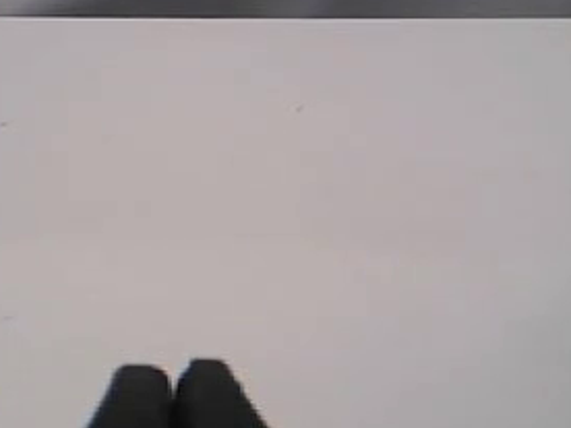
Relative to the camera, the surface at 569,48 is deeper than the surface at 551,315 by twenty-three centimetres.
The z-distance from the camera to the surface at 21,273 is forty-three centimetres.
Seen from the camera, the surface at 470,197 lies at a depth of fifty centimetres.
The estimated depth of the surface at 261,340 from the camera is forty-one centimetres.
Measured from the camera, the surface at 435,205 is fifty centimetres away.
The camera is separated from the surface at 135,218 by forty-seven centimetres.
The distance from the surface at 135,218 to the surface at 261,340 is ten centimetres.
